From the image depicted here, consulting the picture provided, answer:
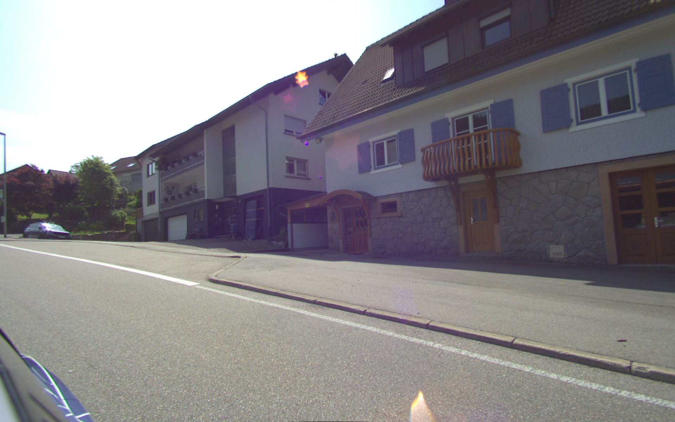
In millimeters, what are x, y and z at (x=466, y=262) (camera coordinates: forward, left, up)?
(10988, -4208, -1608)

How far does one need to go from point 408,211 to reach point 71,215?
1647 inches

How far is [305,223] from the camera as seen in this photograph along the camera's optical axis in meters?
23.1

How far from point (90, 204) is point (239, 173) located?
31.7 m

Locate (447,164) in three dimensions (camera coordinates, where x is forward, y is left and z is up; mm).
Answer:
(10941, -3593, 1363)

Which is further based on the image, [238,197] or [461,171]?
[238,197]

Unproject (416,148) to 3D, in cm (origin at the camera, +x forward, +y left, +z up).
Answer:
(1313, -315, 221)

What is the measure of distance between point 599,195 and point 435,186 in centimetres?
469

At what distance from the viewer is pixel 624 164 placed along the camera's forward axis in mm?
8818

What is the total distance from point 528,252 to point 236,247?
46.6ft

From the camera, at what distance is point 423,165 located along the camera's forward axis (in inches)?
470

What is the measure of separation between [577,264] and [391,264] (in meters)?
5.03

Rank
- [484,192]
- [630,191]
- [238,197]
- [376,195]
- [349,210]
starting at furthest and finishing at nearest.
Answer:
1. [238,197]
2. [349,210]
3. [376,195]
4. [484,192]
5. [630,191]

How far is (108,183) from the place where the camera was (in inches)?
1689

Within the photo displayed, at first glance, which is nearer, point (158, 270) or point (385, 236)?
point (158, 270)

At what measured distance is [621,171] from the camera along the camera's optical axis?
8958 mm

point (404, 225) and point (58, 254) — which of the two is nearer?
point (404, 225)

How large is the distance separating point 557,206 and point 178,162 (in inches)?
1063

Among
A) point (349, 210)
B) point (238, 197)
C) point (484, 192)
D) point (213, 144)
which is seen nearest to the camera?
point (484, 192)

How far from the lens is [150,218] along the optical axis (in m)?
33.8

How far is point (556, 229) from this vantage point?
389 inches

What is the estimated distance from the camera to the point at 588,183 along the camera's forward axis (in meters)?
9.33

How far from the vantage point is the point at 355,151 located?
604 inches
